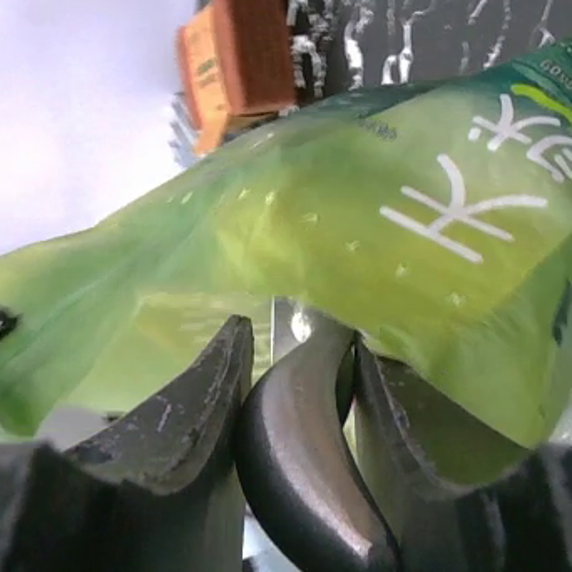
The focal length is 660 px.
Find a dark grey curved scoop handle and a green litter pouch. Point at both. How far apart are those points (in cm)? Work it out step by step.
Dark grey curved scoop handle: at (305, 490), depth ≈ 9.1 cm
Green litter pouch: at (526, 224), depth ≈ 15.3 cm
Difference in the image plane ≈ 6.4 cm
Depth difference = 15.3 - 9.1 = 6.2 cm
Straight-line distance = sqrt(difference in the image plane^2 + depth difference^2) = sqrt(6.4^2 + 6.2^2) = 8.9 cm
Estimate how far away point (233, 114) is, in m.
0.561
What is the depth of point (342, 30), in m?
0.492
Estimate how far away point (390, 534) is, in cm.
7.8
